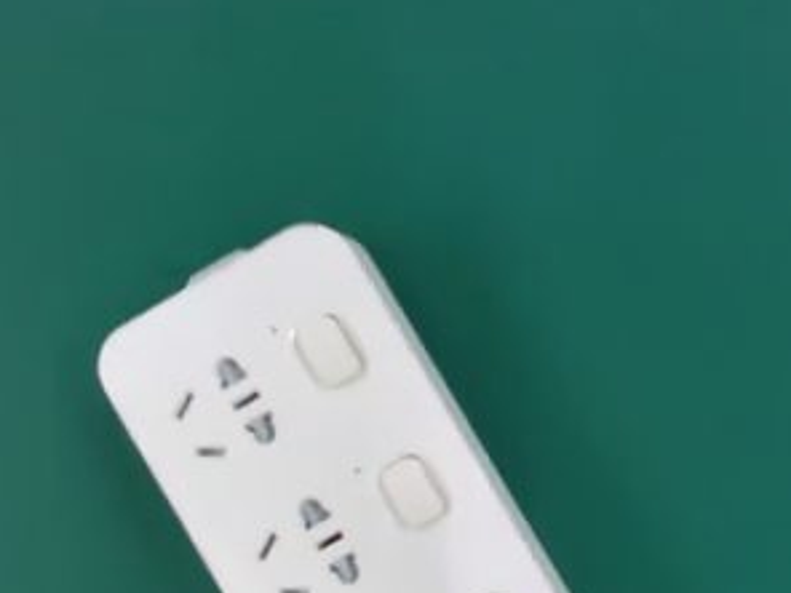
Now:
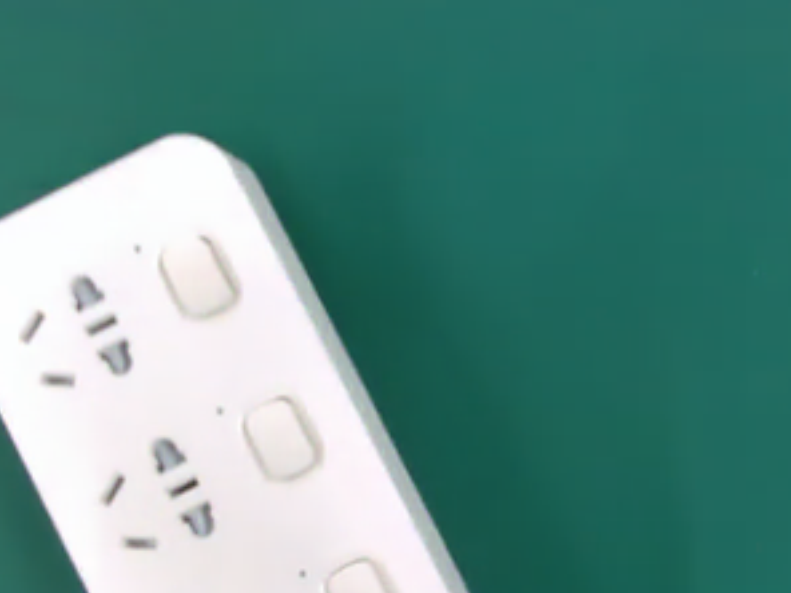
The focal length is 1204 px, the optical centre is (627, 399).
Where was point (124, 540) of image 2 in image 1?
[280, 591]
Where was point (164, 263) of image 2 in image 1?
[298, 340]
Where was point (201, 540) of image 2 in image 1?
[348, 587]
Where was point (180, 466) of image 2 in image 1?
[325, 521]
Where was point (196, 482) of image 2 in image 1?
[340, 535]
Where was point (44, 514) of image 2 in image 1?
[198, 568]
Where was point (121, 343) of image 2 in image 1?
[265, 415]
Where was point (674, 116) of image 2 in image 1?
[742, 169]
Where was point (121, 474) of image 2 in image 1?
[273, 532]
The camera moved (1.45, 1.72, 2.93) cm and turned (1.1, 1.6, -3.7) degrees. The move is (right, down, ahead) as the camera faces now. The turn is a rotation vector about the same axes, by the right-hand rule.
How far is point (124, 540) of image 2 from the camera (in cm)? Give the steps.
Match in image 1: (280, 591)
Lens distortion: small
Without the rotation = (280, 591) rotated by (-1.1, -1.6, 3.7) degrees = (230, 592)
Parallax in x = 230 - 124 = 106 px
Pixels from centre = 230 - 627 = -397 px
Depth = (focal length · move right - pixels from centre · move ahead) / parallax = (1204 · 1.45 - (-397) · 2.93) / 106 = (1745.8 - (-1163.21)) / 106 = 2909.01 / 106 = 27.4 cm
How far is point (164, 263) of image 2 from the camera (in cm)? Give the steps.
Match in image 1: (298, 340)
Lens distortion: small
Without the rotation = (298, 340) rotated by (-1.1, -1.6, 3.7) degrees = (266, 340)
Parallax in x = 266 - 164 = 102 px
Pixels from centre = 266 - 627 = -361 px
Depth = (focal length · move right - pixels from centre · move ahead) / parallax = (1204 · 1.45 - (-361) · 2.93) / 102 = (1745.8 - (-1057.73)) / 102 = 2803.53 / 102 = 27.5 cm
